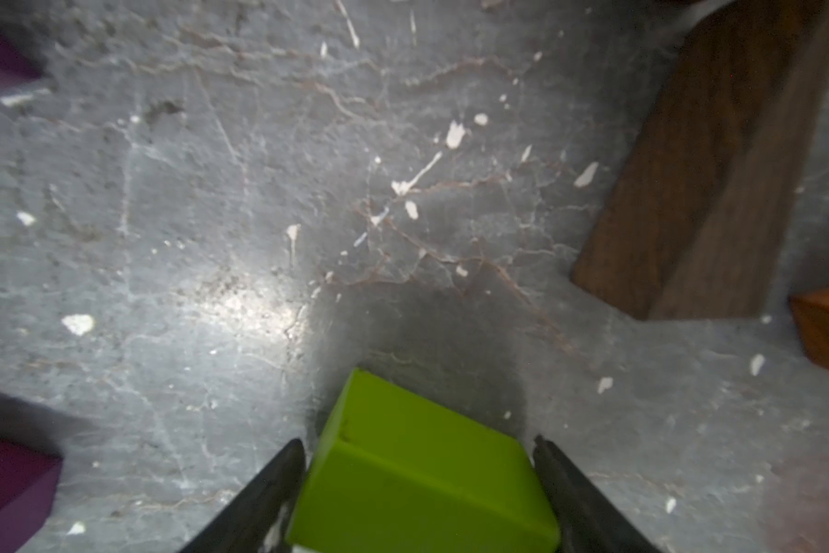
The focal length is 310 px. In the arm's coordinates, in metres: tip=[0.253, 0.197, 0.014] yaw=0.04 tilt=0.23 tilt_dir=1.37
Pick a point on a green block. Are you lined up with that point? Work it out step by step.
Green block: at (421, 479)
Spot straight below the gripper: (428, 453)
Error right in the image ≈ -0.002 m
Error up in the image ≈ 0.015 m (measured in the arm's xy plane; from this camera angle, the point appears below the landing spot)
Image right, in the arm's axes = (cos(yaw), sin(yaw)) = (cos(0.04), sin(0.04)) = (0.999, 0.040)
Image up, in the arm's axes = (-sin(yaw), cos(yaw)) = (-0.040, 0.999)
Move = error right × image right + error up × image up = -0.002 × (0.999, 0.040) + 0.015 × (-0.040, 0.999) = (-0.003, 0.015) m
Goal = tip + move = (0.253, 0.197) + (-0.003, 0.015) = (0.250, 0.212) m
Distance to move = √((-0.003)² + 0.015²) = 0.015 m
Lined up (within 0.02 m)? 0.015 < 0.02, so yes
